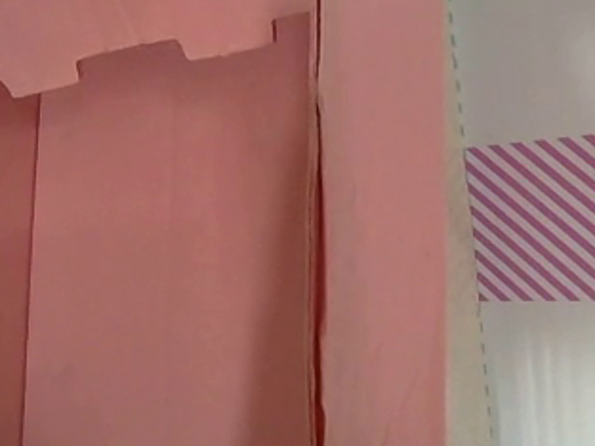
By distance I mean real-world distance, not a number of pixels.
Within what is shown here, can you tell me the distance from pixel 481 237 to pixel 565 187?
2.09 inches

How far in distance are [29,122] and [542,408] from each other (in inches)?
13.25

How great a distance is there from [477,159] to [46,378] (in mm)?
297

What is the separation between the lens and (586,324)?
1.284 ft

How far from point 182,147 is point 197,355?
0.04 metres

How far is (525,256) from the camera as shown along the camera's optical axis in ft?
1.32

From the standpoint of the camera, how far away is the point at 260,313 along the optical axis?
149mm

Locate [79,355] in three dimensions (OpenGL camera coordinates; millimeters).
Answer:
(-47, -29, -163)

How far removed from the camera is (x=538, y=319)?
1.328 ft

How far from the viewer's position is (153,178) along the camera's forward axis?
158 mm

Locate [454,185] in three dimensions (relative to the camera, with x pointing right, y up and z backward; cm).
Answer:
(8.2, 1.9, -38.8)

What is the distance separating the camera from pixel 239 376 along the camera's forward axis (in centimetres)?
14.9

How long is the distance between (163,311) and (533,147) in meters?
0.29

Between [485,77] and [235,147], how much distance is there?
0.28 meters

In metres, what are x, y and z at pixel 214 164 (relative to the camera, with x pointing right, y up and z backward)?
(-0.017, 0.012, -0.153)

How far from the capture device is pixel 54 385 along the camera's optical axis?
164 mm

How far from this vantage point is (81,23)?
0.441ft

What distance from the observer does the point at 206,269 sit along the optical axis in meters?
0.15
